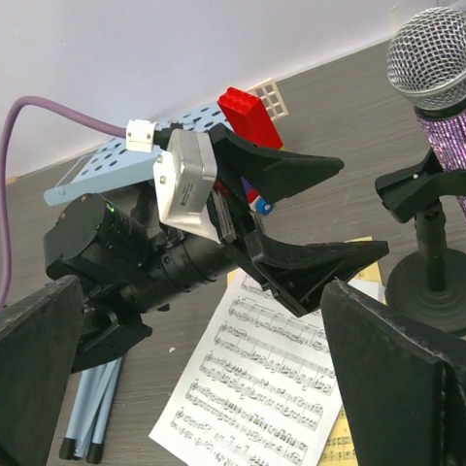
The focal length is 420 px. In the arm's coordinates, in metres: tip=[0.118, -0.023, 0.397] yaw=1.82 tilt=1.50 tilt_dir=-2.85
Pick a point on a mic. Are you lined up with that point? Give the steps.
Mic: pixel (436, 48)
Where the gripper would land, going straight down: (377, 447)
Offset right in the image ~ 0.116 m
Offset up in the image ~ 0.142 m
Image right, in the arm's axes = (cos(yaw), sin(yaw)) = (cos(1.82), sin(1.82)) = (-0.247, 0.969)
Image up, in the arm's axes = (-sin(yaw), cos(yaw)) = (-0.969, -0.247)
Move = offset right * image right + offset up * image up = 0.116 * (-0.247, 0.969) + 0.142 * (-0.969, -0.247) = (-0.166, 0.077) m
Goal = tip + move = (0.118, -0.023) + (-0.166, 0.077) = (-0.048, 0.054) m
Distance to move = sqrt((-0.166)**2 + 0.077**2) = 0.183 m
Lined up (within 0.02 m)? 0.183 >= 0.02, so no
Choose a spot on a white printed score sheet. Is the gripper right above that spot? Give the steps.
White printed score sheet: pixel (252, 408)
Where the gripper would land, going straight down: (377, 447)
Offset right in the image ~ -0.136 m
Offset up in the image ~ 0.053 m
Image right, in the arm's axes = (cos(yaw), sin(yaw)) = (cos(1.82), sin(1.82)) = (-0.247, 0.969)
Image up, in the arm's axes = (-sin(yaw), cos(yaw)) = (-0.969, -0.247)
Move = offset right * image right + offset up * image up = -0.136 * (-0.247, 0.969) + 0.053 * (-0.969, -0.247) = (-0.018, -0.145) m
Goal = tip + move = (0.118, -0.023) + (-0.018, -0.145) = (0.100, -0.168) m
Distance to move = sqrt((-0.018)**2 + (-0.145)**2) = 0.146 m
Lined up (within 0.02 m)? 0.146 >= 0.02, so no
